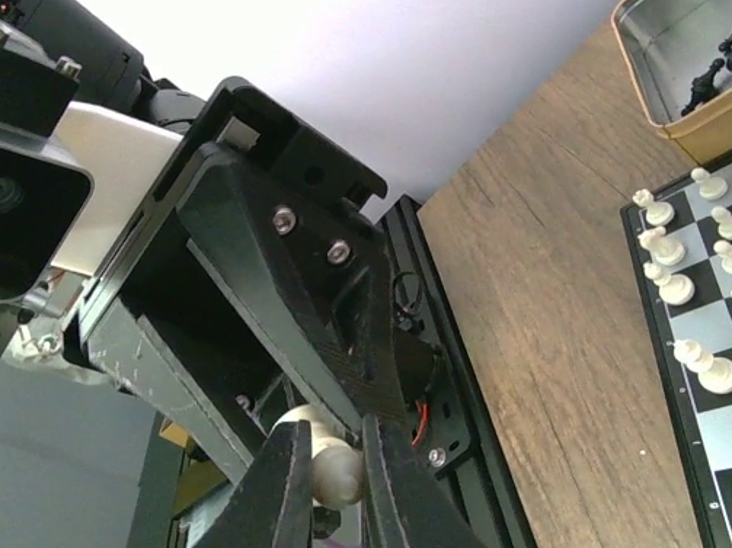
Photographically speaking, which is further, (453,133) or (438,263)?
(453,133)

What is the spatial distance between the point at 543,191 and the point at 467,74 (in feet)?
0.723

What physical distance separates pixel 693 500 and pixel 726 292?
0.394 ft

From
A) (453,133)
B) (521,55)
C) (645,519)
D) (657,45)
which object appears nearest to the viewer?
(645,519)

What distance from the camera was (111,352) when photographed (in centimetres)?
14.5

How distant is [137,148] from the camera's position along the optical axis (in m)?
0.156

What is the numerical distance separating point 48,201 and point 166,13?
570 mm

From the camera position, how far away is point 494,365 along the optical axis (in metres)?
0.491

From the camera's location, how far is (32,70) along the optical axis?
118mm

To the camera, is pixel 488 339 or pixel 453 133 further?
pixel 453 133

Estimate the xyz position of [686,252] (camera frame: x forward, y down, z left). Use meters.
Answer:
(0.378, -0.015, -0.206)

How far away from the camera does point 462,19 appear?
651 mm

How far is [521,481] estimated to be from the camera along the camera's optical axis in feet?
1.359

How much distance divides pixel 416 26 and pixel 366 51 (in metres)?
0.065

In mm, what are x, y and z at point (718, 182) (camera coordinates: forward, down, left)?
(380, -60, -229)

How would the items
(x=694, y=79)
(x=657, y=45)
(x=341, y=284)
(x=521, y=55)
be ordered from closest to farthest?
(x=341, y=284)
(x=694, y=79)
(x=657, y=45)
(x=521, y=55)

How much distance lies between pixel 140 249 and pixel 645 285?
0.347 m

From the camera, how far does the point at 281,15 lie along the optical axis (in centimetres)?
62.4

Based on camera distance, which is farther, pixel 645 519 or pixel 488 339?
pixel 488 339

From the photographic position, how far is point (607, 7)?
2.172 feet

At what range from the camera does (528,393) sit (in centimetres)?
44.7

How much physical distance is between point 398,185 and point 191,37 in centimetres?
31.9

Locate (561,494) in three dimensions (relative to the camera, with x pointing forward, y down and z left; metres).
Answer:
(0.386, 0.145, -0.127)
